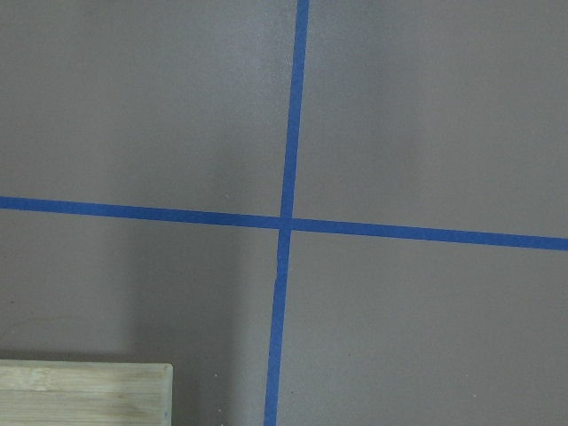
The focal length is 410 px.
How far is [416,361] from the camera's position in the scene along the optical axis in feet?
1.108

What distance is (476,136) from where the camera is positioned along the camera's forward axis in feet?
1.134

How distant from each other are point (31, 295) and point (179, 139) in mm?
178

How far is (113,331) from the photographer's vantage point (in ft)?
1.104

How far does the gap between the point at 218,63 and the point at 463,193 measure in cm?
23.4

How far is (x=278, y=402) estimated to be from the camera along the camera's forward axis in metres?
0.335

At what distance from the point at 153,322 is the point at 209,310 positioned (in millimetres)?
47

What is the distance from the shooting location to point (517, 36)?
0.350 m

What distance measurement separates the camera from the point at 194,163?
0.343 meters

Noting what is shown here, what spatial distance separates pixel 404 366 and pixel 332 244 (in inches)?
4.57

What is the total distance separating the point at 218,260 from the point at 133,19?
218mm

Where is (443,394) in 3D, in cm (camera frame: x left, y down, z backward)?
(-13.1, 15.1, -33.6)

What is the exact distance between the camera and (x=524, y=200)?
1.127 ft

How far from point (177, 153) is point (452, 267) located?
24.8 cm

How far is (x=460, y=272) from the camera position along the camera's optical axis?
0.341m

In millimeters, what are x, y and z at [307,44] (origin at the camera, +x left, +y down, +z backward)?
(-20, -142, -348)

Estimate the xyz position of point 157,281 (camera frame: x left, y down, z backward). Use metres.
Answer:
(0.105, 0.058, -0.339)

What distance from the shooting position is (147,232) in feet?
1.117
